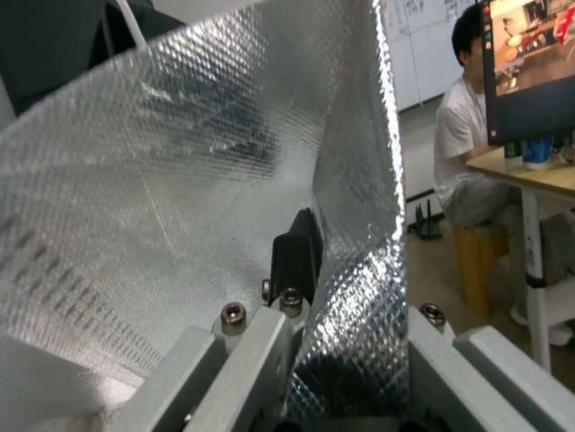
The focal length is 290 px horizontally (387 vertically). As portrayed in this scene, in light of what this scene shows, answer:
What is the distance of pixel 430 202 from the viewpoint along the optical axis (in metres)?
2.795

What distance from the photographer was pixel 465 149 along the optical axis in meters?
1.532

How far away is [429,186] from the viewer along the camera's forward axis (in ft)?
9.115

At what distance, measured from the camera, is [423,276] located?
215.7 cm

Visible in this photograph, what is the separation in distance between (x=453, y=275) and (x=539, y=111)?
134.7 centimetres

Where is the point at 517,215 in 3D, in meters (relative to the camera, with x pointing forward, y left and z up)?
(1.335, -1.055, 0.004)

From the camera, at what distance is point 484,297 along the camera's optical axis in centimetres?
163.3

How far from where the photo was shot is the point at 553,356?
4.239 feet

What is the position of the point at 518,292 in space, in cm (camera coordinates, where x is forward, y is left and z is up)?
(146.7, -116.2, -29.0)

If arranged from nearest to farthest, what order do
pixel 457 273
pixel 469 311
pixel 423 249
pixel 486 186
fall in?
pixel 486 186, pixel 469 311, pixel 457 273, pixel 423 249

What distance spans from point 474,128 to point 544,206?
0.656 m

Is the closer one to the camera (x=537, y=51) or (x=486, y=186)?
(x=537, y=51)

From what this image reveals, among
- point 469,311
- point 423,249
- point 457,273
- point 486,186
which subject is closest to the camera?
point 486,186

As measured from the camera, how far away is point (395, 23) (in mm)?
2230

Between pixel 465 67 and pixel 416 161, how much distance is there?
1.329 meters

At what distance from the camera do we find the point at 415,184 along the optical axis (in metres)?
2.774

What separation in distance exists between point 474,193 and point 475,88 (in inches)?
15.88

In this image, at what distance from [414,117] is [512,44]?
6.018ft

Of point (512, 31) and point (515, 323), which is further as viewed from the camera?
point (515, 323)

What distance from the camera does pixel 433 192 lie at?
2766 mm

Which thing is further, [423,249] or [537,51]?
[423,249]

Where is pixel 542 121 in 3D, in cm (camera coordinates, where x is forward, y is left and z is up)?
(89.4, -78.4, 21.9)

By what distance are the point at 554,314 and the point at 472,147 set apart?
2.312ft
